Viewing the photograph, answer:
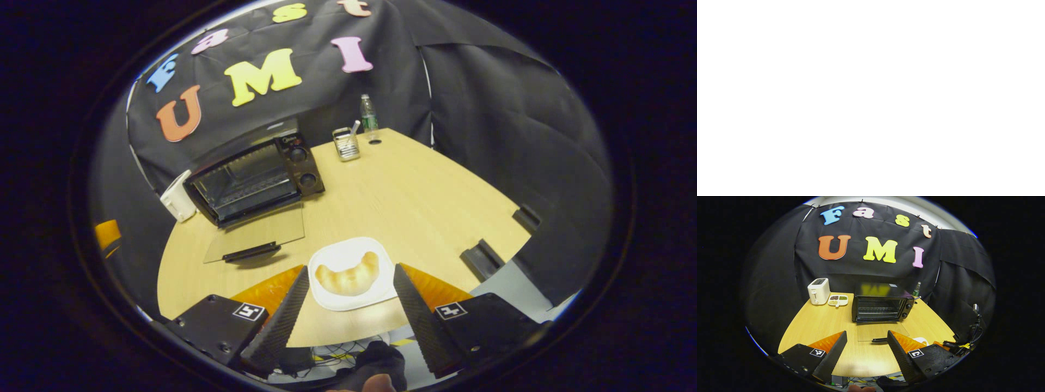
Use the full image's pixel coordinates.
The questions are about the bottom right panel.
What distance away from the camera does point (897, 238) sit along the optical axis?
67.4 cm

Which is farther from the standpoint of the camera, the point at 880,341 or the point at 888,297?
the point at 888,297

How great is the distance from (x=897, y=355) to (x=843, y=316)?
0.45m

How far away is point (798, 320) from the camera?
0.36m

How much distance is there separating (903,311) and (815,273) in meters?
0.81

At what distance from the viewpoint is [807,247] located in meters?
0.52

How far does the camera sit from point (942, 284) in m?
0.83

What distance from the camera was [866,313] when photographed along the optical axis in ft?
1.53

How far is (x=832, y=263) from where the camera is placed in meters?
0.68

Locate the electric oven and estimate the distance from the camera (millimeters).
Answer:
(882, 306), 531 millimeters

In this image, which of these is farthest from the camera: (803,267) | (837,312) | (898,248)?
(898,248)

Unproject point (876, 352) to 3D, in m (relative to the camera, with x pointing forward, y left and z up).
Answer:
(0.300, -0.028, -0.276)

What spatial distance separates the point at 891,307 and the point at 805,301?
33.50 inches

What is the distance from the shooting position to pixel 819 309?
49.4 centimetres

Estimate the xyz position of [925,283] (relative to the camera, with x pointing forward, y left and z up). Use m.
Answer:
(0.940, -0.707, 0.179)

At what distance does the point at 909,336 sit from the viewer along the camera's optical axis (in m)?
0.39

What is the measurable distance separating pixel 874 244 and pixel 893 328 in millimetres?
794

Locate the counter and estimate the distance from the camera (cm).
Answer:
(819, 326), 37.1 cm

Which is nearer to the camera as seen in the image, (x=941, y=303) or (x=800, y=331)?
(x=800, y=331)
